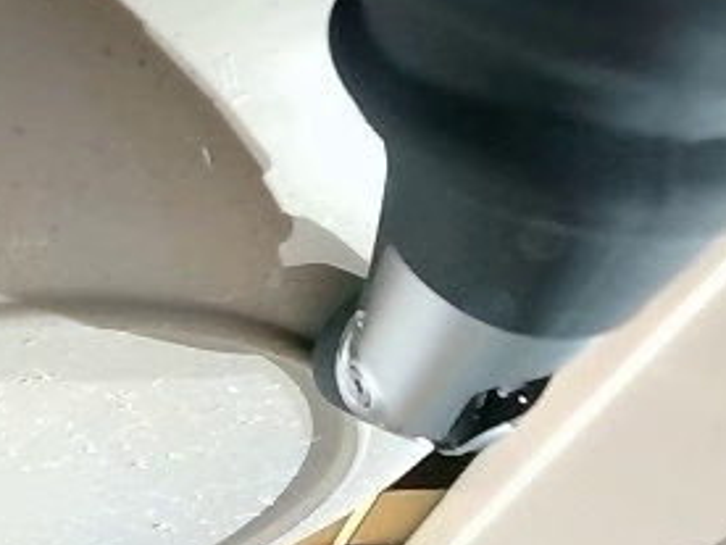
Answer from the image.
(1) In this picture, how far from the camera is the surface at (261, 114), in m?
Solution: Close to 0.097 m.
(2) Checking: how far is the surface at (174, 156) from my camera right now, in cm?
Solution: Maybe 9.6 cm.
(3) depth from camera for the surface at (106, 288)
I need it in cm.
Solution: Depth: 10.2 cm.
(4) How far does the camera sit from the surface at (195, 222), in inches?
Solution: The depth is 4.0 in.
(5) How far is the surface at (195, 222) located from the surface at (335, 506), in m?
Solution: About 0.090 m.
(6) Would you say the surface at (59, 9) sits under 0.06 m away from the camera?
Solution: No.
